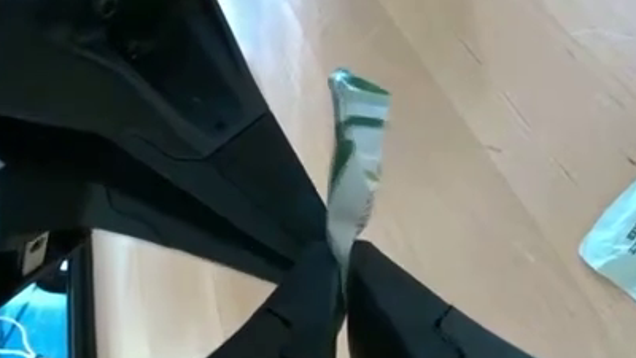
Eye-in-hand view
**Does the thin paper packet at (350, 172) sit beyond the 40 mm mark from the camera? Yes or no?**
Yes

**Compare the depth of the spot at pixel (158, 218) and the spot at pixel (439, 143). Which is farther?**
The spot at pixel (439, 143)

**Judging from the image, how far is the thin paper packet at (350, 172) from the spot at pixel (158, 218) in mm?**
48 mm

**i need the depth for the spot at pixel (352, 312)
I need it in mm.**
92 mm

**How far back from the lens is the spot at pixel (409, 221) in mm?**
218 mm

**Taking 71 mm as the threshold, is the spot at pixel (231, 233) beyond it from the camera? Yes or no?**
Yes

